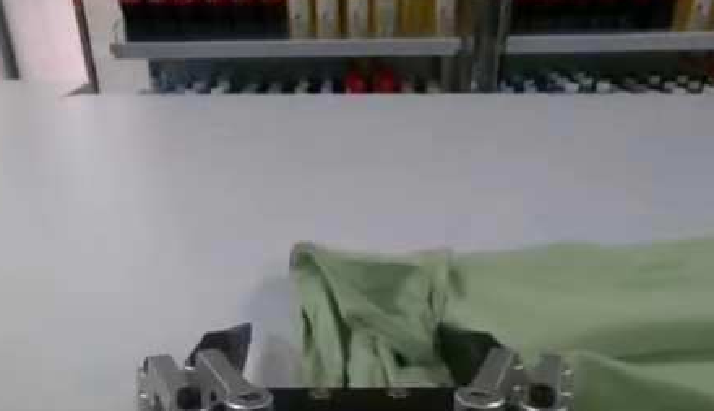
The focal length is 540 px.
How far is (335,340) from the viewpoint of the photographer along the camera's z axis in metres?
0.249

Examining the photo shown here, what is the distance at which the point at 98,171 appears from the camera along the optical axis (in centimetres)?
41.2

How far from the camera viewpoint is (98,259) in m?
0.304

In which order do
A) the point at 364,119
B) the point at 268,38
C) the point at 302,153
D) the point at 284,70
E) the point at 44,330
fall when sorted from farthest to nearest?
the point at 284,70 > the point at 268,38 > the point at 364,119 > the point at 302,153 > the point at 44,330

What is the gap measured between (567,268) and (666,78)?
1.534 m

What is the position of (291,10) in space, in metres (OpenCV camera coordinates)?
(-0.169, -0.493, 1.350)

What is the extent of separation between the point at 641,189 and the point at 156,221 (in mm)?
346

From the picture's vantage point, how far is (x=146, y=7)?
133.6cm

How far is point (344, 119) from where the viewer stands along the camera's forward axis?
0.534m

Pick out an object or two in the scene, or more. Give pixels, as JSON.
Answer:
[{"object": "bunched cloth", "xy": [364, 317]}]

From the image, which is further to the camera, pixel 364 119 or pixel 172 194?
pixel 364 119

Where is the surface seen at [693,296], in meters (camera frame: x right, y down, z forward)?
(0.172, 0.047, 0.286)

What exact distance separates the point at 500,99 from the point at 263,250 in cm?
37.5

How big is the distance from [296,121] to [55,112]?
0.259 metres

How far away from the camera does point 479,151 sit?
0.466 metres

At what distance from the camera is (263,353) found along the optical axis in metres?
0.258

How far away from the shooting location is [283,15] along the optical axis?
136.5cm

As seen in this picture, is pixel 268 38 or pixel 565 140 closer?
pixel 565 140
